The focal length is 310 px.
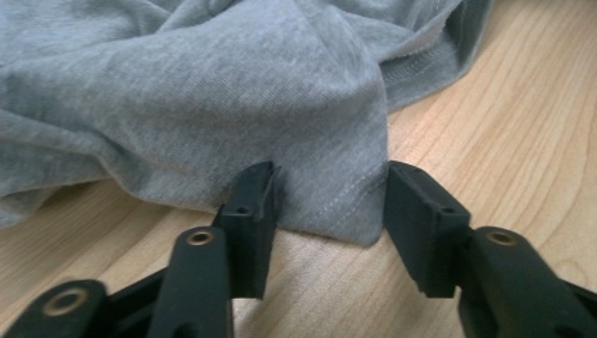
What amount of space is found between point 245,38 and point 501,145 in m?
0.107

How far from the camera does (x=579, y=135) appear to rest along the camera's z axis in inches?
4.81

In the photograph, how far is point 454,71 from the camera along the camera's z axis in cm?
13.9

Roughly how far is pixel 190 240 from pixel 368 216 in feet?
0.168

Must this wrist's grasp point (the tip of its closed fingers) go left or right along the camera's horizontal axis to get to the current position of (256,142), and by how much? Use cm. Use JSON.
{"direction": "left", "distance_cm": 2.2}

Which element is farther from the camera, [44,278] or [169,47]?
[44,278]

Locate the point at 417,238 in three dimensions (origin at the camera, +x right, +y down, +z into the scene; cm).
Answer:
(2.9, 1.7, 7.6)

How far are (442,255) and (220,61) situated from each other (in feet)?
0.267

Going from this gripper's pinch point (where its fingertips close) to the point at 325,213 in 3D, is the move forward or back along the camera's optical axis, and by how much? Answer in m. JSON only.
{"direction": "back", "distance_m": 0.023}

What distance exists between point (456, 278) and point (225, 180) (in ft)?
0.215

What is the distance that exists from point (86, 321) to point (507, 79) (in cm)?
17.1

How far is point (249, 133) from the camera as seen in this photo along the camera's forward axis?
0.088 m

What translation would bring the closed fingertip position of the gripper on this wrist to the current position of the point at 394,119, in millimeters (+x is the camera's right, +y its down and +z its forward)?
(31, -29, 17)

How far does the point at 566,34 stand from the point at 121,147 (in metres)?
0.203

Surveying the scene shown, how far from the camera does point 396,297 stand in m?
0.098

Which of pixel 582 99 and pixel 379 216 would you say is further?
pixel 582 99

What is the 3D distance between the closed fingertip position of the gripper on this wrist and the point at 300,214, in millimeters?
24

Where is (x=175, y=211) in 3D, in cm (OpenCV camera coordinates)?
(-4.7, 1.6, 11.5)

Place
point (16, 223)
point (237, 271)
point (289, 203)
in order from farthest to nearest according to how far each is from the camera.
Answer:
1. point (16, 223)
2. point (289, 203)
3. point (237, 271)

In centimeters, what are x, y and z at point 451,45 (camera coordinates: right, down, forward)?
(7.1, -5.8, 14.3)

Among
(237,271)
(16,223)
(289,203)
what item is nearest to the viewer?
(237,271)

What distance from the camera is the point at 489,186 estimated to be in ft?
0.374

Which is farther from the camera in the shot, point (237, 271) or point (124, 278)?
point (124, 278)

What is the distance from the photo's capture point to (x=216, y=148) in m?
0.088

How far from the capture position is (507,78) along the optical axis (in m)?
0.139

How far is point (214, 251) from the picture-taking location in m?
0.062

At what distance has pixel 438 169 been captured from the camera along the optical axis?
0.119m
